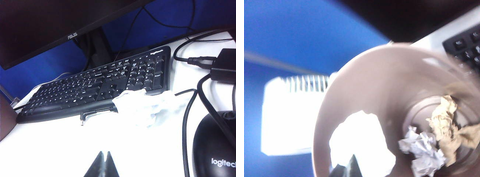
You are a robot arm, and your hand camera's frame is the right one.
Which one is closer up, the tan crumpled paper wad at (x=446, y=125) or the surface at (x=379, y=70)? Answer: The surface at (x=379, y=70).
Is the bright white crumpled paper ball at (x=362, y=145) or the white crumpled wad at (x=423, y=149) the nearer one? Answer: The bright white crumpled paper ball.
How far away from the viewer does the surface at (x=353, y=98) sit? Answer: 26.2 cm.
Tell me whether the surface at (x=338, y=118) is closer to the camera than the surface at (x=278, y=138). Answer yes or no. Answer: Yes.
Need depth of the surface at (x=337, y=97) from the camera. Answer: 23.9 cm.
